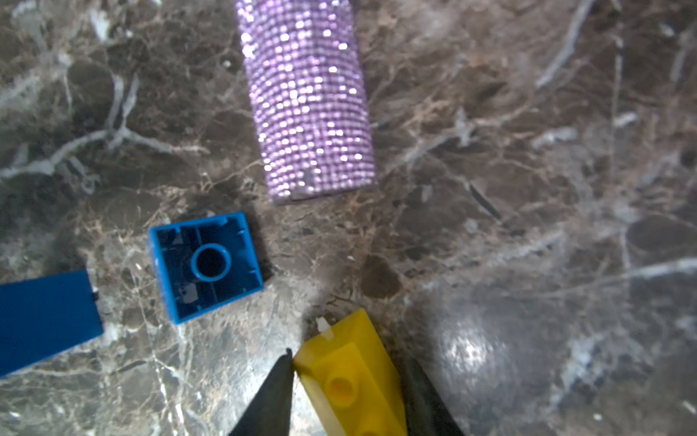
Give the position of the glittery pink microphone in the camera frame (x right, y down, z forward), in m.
(-0.012, -0.045, 0.065)
